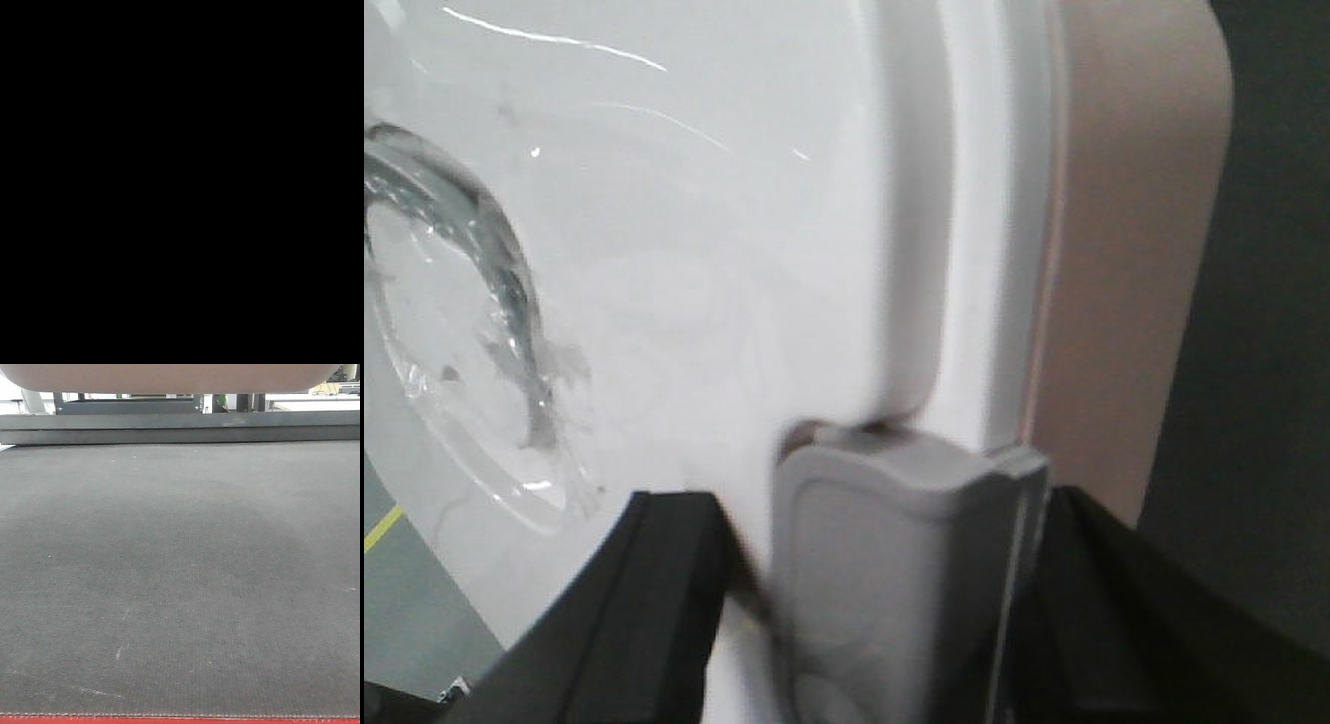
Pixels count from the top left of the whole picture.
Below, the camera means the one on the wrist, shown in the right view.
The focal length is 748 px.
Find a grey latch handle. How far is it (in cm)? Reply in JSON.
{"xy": [893, 560], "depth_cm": 8.2}
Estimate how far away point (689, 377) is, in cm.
11.1
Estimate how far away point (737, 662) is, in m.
0.119
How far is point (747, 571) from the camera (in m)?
0.107
